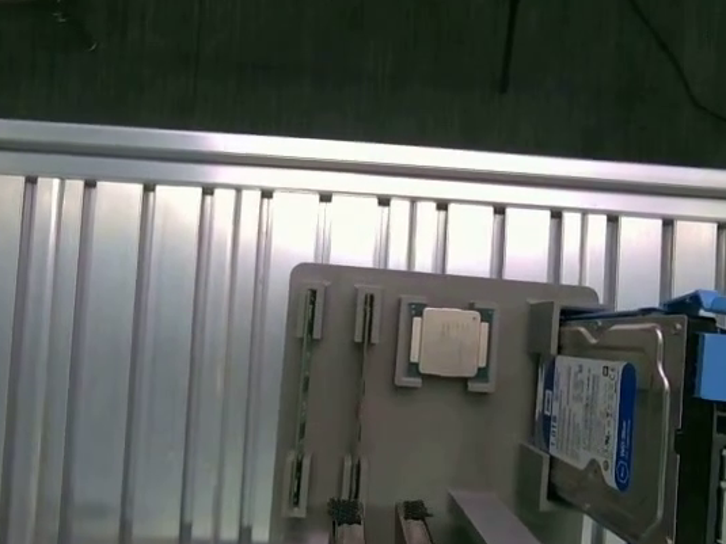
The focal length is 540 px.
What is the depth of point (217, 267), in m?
0.359
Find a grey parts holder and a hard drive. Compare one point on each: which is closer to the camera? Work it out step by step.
Grey parts holder: at (433, 434), depth ≈ 35.1 cm
Hard drive: at (635, 444), depth ≈ 23.3 cm
Comparison: 23.3 < 35.1
Closer: hard drive
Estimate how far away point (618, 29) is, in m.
1.263
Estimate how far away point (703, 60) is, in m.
1.269
